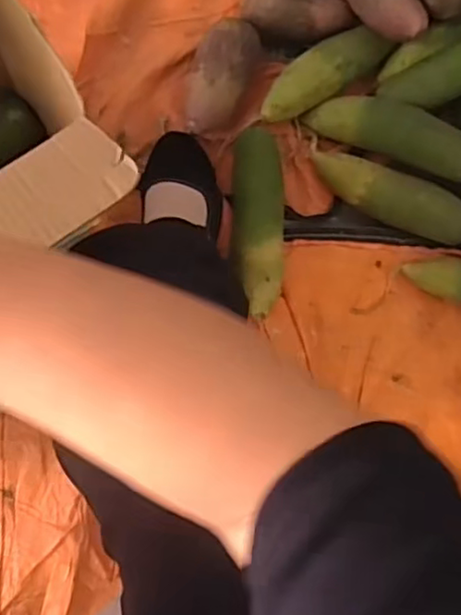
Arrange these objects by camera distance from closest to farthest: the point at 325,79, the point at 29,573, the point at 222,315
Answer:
the point at 222,315, the point at 29,573, the point at 325,79

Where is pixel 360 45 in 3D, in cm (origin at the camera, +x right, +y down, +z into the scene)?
(15.2, -30.8, 76.1)

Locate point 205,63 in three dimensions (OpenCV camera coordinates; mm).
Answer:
(-29, -277, 720)

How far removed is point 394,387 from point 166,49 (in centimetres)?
48.8

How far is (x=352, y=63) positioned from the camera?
0.757 m

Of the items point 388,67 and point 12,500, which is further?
point 388,67

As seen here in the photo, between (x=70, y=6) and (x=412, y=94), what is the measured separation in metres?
0.422

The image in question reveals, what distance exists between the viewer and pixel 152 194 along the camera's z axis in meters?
0.706

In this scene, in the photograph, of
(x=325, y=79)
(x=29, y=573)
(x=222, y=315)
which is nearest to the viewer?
(x=222, y=315)

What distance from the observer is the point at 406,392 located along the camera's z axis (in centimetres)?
77.6

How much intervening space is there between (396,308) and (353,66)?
29.1cm

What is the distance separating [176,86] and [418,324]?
1.345ft

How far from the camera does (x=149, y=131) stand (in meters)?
0.774

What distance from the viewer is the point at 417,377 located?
2.571ft

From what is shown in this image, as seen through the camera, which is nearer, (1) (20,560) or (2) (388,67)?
(1) (20,560)

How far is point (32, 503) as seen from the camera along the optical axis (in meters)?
0.678

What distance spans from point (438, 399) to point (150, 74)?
52.1 cm

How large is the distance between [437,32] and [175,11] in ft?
1.032

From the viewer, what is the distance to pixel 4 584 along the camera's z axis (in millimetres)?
664

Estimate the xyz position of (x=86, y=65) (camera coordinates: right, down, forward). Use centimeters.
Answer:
(-17.3, -29.0, 75.0)

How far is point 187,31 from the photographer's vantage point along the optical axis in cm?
77.2

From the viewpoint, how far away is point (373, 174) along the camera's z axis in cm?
74.7

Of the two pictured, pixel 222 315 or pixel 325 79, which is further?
pixel 325 79
